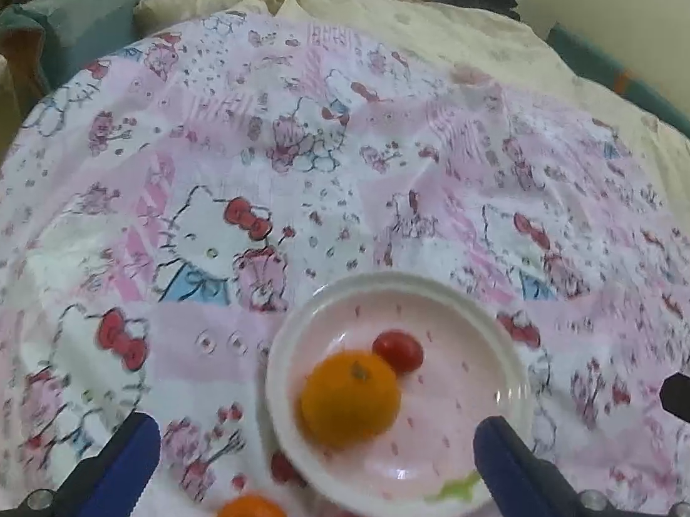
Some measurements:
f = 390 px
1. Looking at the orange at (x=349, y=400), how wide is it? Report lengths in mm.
About 64 millimetres
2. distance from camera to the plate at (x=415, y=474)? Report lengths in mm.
About 242 millimetres
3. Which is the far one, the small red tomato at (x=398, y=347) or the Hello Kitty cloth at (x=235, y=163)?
The Hello Kitty cloth
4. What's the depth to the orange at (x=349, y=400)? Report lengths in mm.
About 223 millimetres
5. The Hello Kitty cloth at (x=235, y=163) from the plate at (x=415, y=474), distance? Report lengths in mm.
About 333 millimetres
